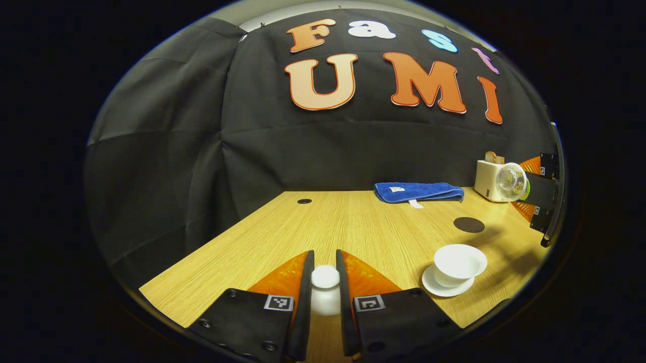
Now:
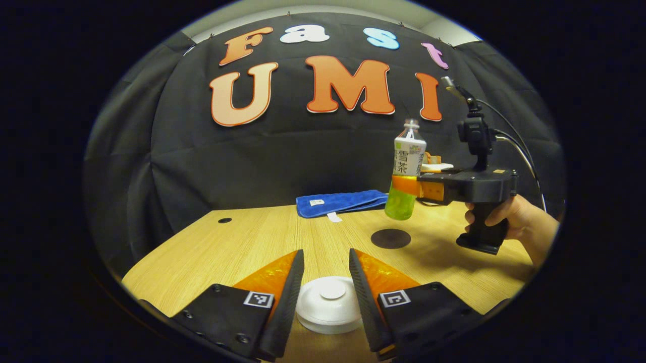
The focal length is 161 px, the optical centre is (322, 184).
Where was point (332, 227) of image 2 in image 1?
[418, 212]
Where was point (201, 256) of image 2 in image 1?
[291, 235]
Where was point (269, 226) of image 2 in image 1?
[356, 208]
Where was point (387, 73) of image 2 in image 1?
[456, 75]
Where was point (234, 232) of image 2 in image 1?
[321, 213]
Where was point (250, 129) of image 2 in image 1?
[334, 115]
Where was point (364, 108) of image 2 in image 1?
[441, 105]
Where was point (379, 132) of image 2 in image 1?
[453, 128]
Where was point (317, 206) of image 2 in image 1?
[399, 193]
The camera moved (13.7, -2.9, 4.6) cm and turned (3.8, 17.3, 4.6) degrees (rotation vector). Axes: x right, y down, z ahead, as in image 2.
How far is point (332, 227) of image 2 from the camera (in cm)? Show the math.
Match in image 1: (418, 212)
Lens distortion: too large to triangulate
Depth by eye ≈ 46.7 cm
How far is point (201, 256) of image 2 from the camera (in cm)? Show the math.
Match in image 1: (291, 235)
Lens distortion: too large to triangulate
Depth by eye ≈ 28.4 cm
